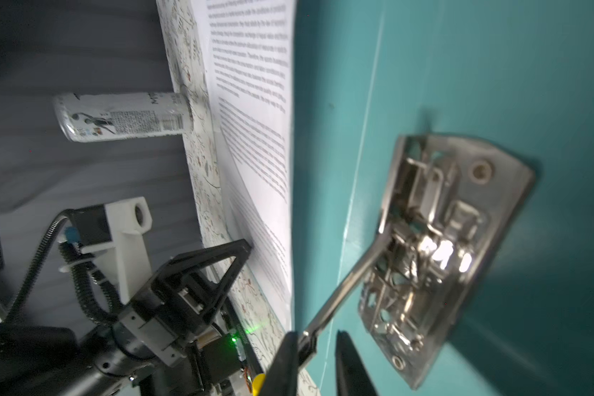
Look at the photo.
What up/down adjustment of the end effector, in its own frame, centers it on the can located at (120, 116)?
up: 4.7 centimeters

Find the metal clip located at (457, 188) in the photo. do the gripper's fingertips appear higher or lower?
lower

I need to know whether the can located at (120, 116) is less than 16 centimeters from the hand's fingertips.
no

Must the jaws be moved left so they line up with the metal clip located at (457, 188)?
no

